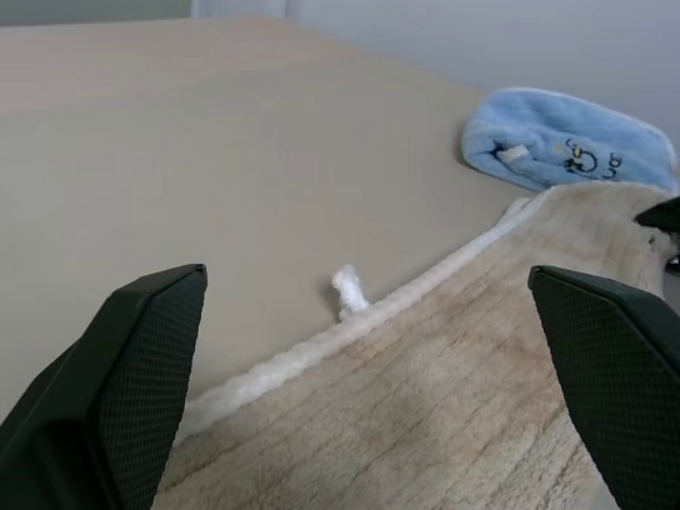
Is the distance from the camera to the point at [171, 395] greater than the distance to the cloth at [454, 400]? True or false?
false
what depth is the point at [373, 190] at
Roughly 12.9 inches from the viewpoint.
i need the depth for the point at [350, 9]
It's about 31.6 inches away.
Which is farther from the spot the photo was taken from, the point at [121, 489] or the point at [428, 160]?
The point at [428, 160] is the farther one.
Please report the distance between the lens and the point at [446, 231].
Maybe 11.8 inches.
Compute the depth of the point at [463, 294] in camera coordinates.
Close to 9.6 inches.
